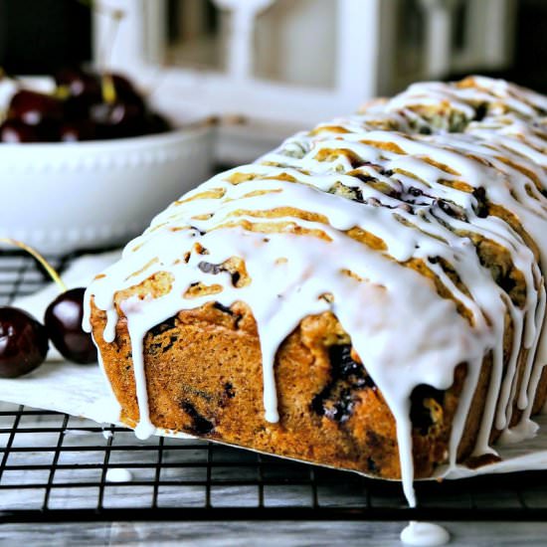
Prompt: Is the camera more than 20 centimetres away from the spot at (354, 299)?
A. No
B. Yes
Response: B

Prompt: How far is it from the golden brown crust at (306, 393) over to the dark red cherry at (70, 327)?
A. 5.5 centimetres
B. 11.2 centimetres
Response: B

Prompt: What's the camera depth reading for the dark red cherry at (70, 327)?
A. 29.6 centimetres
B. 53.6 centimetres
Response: B

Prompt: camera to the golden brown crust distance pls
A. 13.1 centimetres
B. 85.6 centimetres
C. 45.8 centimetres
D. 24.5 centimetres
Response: C

